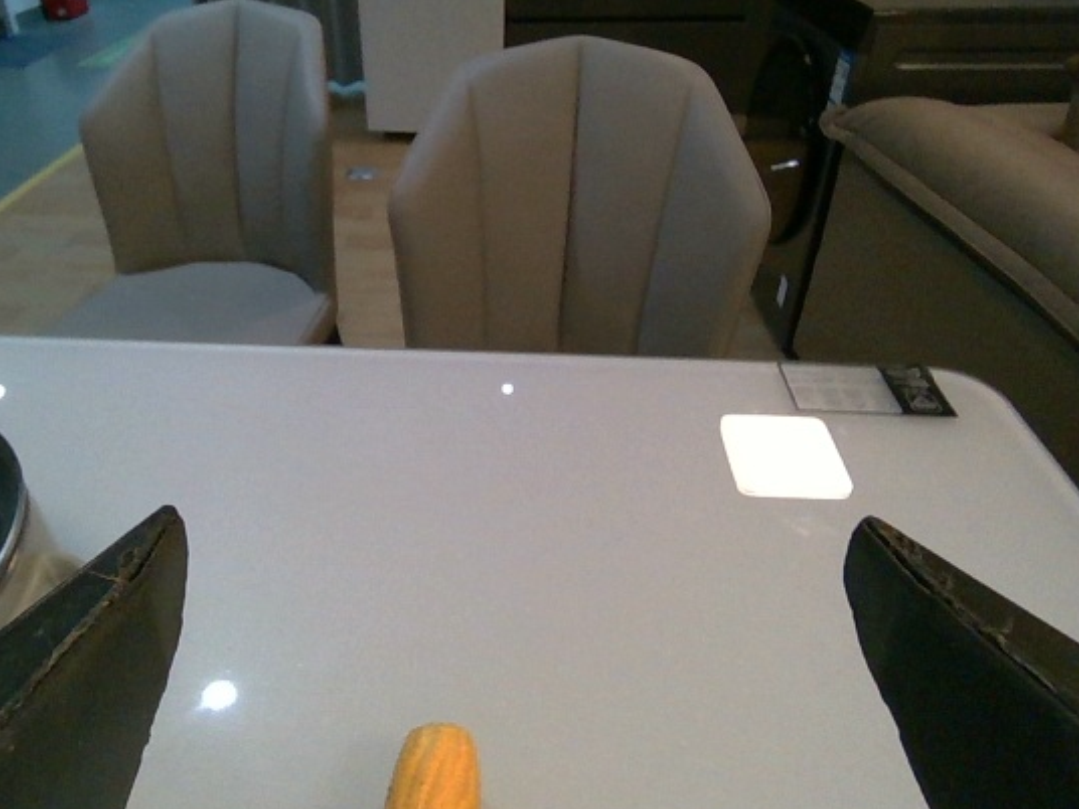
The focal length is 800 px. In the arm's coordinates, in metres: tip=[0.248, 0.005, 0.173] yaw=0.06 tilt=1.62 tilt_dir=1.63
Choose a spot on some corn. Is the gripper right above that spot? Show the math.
Corn: pixel (431, 781)
Spot straight below the gripper: below the image
Error right in the image ≈ -0.024 m
Error up in the image ≈ 0.160 m
Image right, in the arm's axes = (cos(yaw), sin(yaw)) = (cos(0.06), sin(0.06)) = (0.998, 0.060)
Image up, in the arm's axes = (-sin(yaw), cos(yaw)) = (-0.060, 0.998)
Move = error right × image right + error up × image up = -0.024 × (0.998, 0.060) + 0.160 × (-0.060, 0.998) = (-0.034, 0.158) m
Goal = tip + move = (0.248, 0.005) + (-0.034, 0.158) = (0.214, 0.163) m
Length of the move = √((-0.034)² + 0.158²) = 0.162 m
Lined up (within 0.02 m)? 0.162 ≥ 0.02, so no
